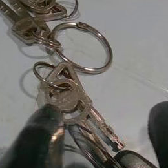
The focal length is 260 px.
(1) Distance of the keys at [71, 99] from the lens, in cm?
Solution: About 12.7cm from the camera.
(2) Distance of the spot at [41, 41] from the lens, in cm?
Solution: About 14.5cm from the camera.
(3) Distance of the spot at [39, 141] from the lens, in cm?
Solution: About 7.6cm from the camera.
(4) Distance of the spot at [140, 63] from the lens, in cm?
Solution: About 16.9cm from the camera.
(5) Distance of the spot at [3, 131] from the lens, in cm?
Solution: About 10.9cm from the camera.
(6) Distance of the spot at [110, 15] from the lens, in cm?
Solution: About 18.7cm from the camera.
